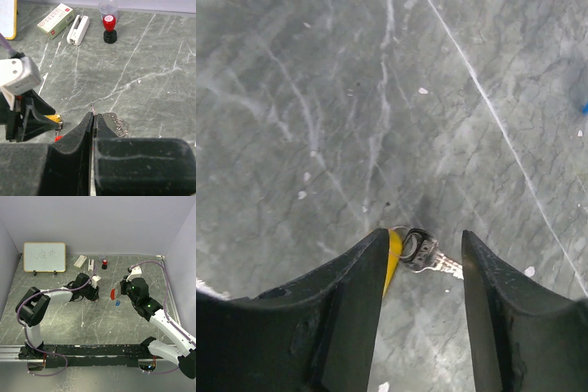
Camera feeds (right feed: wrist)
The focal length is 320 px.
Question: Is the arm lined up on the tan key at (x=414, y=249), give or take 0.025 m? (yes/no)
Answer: no

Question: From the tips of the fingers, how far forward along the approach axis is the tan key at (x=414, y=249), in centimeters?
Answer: About 1.6 cm along the axis.

